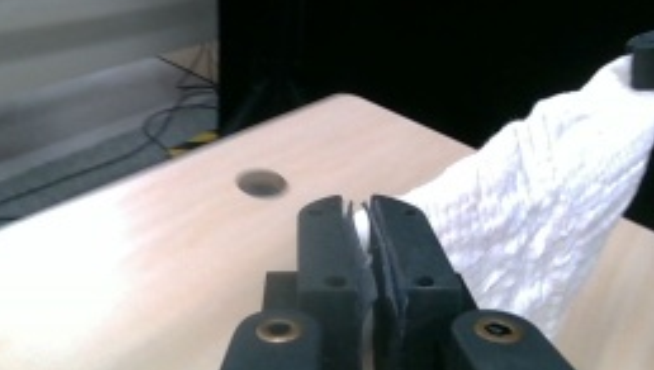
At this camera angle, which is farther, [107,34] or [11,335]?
[107,34]

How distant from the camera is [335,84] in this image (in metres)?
1.370

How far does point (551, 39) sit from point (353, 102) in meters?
0.514

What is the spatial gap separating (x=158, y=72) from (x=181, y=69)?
0.094m

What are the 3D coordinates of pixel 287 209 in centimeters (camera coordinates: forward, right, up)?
(50.6, -3.7, -2.2)

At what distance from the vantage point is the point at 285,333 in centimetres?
7.1

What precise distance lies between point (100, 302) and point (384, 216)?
33.7 centimetres

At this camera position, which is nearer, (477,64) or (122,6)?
(477,64)

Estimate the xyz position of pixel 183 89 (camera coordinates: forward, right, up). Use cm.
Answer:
(214.8, -56.2, 37.1)

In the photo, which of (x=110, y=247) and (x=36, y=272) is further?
(x=110, y=247)

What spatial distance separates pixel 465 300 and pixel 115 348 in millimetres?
327

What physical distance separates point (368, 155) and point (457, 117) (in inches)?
25.28

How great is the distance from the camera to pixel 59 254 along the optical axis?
413 millimetres

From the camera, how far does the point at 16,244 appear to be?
41.6 cm

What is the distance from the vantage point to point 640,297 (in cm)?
47.5

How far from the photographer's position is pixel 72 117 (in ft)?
6.005

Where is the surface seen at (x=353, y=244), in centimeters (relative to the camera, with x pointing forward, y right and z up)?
(9.4, 0.4, -1.0)

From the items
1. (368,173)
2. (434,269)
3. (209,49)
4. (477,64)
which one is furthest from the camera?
(209,49)

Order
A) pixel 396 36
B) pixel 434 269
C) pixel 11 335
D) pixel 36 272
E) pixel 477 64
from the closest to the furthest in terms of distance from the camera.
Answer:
pixel 434 269
pixel 11 335
pixel 36 272
pixel 477 64
pixel 396 36

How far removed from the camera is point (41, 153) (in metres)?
1.632

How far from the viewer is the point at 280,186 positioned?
53.6 cm

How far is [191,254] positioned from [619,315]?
1.153 ft

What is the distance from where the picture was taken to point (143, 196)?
49.1cm
